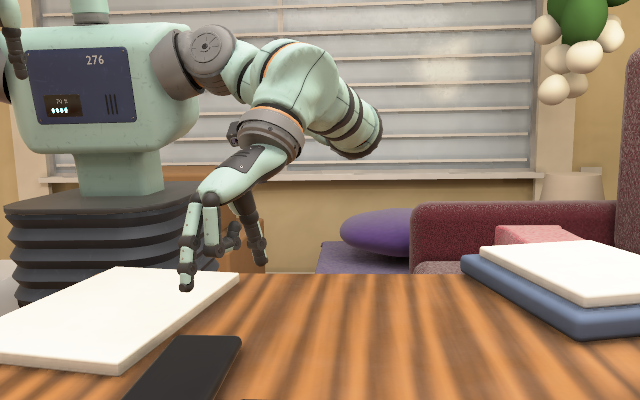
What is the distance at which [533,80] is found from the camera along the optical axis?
2826mm

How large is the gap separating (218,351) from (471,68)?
108.09 inches

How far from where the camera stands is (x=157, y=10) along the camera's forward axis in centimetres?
291.0

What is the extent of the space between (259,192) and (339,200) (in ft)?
1.644

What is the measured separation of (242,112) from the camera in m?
2.961

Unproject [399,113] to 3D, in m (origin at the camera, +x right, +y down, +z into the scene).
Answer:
(0.470, -0.511, 2.922)

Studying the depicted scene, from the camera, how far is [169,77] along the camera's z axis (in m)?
0.866

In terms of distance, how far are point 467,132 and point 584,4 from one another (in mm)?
1085

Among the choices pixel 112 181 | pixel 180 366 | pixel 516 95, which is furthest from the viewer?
pixel 516 95

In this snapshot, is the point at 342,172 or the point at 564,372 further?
the point at 342,172

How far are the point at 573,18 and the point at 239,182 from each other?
1973mm

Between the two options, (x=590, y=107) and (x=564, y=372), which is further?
(x=590, y=107)

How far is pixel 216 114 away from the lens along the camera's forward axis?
297.3 centimetres

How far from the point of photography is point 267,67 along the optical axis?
18.69 inches

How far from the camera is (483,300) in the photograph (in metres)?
0.615

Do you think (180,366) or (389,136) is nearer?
(180,366)

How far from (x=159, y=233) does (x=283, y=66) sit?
1.682ft

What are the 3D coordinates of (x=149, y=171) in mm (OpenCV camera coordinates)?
(-346, -58, 1003)

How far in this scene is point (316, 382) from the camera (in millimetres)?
422

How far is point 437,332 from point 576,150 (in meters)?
2.802

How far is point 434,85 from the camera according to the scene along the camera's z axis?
2.886 metres

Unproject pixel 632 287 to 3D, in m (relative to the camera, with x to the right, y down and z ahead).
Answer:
(0.329, 0.092, 0.520)

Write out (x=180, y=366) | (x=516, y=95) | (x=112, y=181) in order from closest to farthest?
(x=180, y=366) → (x=112, y=181) → (x=516, y=95)
